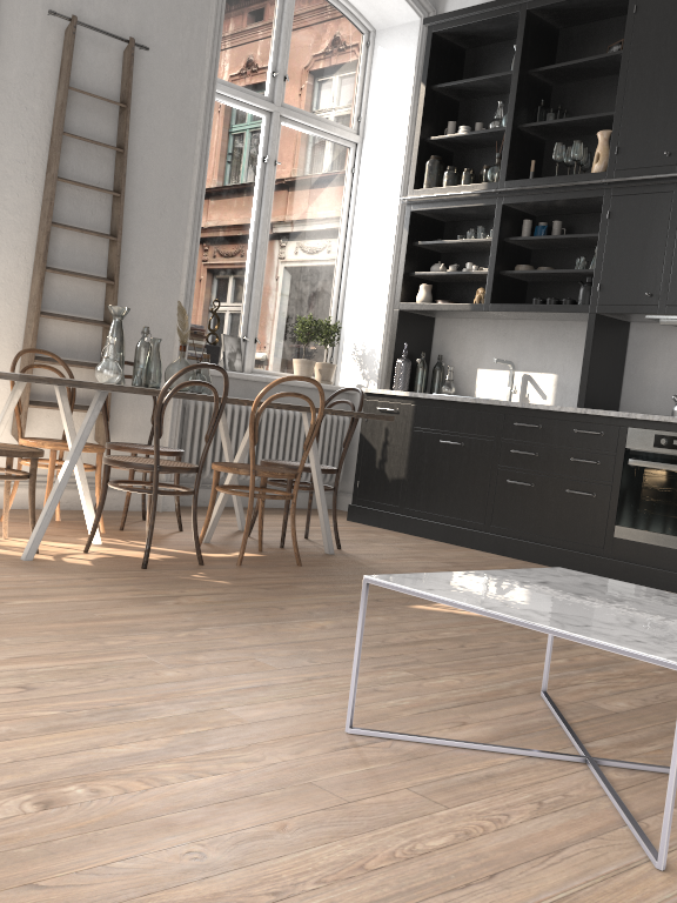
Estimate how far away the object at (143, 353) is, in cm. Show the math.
Edge pixels: (145, 326), (139, 387)
True span ≈ 30.5 cm
Apparent span = √((145 − 139)² + (387 − 326)²) = 61 px
Focal length ≈ 1040 px
Distance = focal length × true span / apparent span = 1040 × 30.5 / 61 = 520.0 cm
